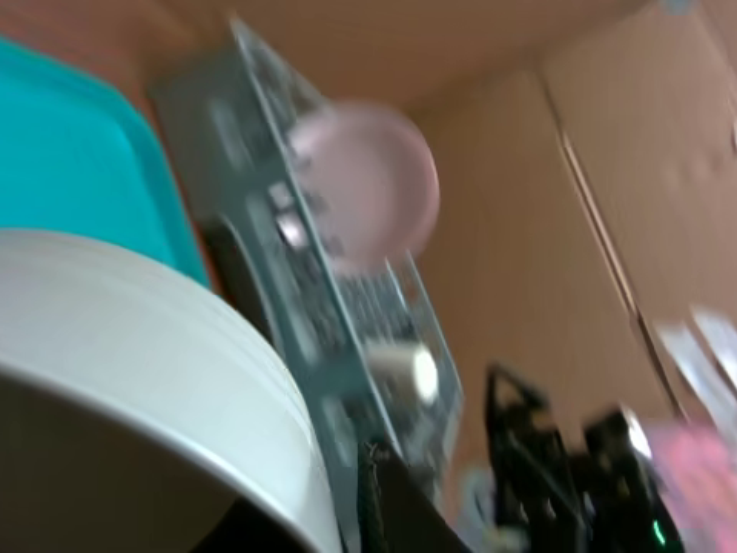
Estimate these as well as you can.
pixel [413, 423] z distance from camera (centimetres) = 53.3
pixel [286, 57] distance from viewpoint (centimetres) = 76.9
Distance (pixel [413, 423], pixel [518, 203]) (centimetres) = 66.4
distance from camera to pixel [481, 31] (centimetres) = 91.7
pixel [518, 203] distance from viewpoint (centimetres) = 105.9
